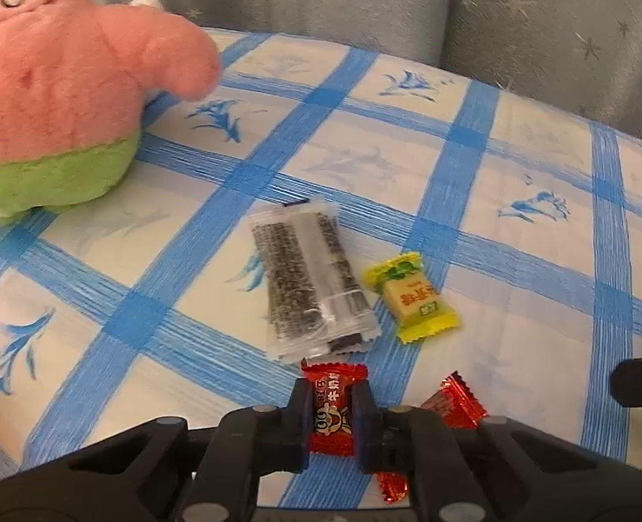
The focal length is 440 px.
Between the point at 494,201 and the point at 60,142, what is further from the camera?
the point at 494,201

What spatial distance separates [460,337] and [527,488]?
141mm

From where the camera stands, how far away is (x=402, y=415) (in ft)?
0.337

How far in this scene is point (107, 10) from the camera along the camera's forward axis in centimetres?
19.4

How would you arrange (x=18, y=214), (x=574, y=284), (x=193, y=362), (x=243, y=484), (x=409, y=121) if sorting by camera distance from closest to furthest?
(x=243, y=484) → (x=193, y=362) → (x=574, y=284) → (x=18, y=214) → (x=409, y=121)

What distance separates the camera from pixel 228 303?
211mm

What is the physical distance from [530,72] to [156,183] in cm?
39.6

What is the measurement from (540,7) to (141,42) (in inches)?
14.86

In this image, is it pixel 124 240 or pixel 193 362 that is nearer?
pixel 193 362

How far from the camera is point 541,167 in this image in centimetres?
28.5

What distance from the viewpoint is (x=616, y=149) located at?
309 mm

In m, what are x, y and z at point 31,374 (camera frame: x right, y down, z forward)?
(-0.147, 0.055, 0.181)

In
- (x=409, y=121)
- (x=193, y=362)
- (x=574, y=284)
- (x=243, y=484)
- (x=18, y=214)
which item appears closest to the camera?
(x=243, y=484)

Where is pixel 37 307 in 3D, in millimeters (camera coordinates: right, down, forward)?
(-157, 24, 205)

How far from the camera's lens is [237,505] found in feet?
0.197

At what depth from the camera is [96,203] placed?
0.254m

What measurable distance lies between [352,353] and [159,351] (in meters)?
0.090

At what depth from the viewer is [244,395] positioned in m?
0.181

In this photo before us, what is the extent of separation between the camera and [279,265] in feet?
0.657

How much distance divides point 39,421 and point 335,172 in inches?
8.68

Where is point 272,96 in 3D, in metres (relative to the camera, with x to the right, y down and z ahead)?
(-0.040, -0.133, 0.333)

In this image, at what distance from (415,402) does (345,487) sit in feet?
0.158

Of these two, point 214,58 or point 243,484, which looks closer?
point 243,484
